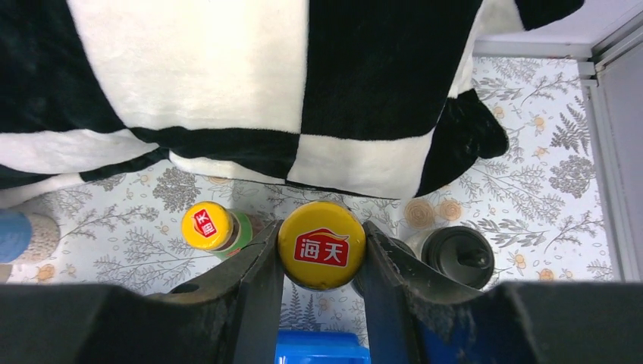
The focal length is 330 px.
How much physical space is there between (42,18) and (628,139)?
2.158 feet

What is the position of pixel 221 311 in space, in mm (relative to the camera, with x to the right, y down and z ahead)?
(-18, 22, 58)

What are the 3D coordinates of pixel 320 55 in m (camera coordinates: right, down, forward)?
(-0.003, -0.093, 0.233)

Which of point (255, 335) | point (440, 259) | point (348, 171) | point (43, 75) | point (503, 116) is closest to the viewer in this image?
point (255, 335)

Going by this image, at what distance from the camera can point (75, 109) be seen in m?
0.255

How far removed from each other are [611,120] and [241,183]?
1.739 feet

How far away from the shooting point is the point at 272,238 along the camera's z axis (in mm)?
115

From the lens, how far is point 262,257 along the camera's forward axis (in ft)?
0.317

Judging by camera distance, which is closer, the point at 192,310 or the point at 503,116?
the point at 192,310

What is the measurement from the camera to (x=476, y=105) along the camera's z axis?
1.316ft

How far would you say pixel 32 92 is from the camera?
0.243 m

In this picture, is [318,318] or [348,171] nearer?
[348,171]

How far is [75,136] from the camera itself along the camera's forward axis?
0.285 m

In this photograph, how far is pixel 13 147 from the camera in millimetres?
291

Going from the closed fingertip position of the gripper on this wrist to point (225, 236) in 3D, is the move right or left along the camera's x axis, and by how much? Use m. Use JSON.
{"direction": "left", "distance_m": 0.066}

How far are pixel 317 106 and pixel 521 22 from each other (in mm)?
231

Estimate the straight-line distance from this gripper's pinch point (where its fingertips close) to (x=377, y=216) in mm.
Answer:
276

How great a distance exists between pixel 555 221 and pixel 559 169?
73mm

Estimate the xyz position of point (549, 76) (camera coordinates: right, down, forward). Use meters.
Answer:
(0.325, -0.158, 0.469)

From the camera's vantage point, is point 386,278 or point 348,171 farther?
point 348,171

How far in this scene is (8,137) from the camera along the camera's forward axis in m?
0.280

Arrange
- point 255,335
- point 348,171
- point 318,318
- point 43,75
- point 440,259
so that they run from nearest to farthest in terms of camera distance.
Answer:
point 255,335, point 43,75, point 440,259, point 348,171, point 318,318

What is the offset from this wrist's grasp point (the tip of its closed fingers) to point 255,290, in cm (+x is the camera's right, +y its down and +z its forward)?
(-1.6, 0.8, -6.8)

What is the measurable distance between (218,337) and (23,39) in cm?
27.6

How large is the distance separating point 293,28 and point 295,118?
7.1 cm

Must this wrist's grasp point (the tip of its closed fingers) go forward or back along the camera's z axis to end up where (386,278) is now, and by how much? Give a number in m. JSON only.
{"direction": "back", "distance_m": 0.068}

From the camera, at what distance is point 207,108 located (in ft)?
0.845
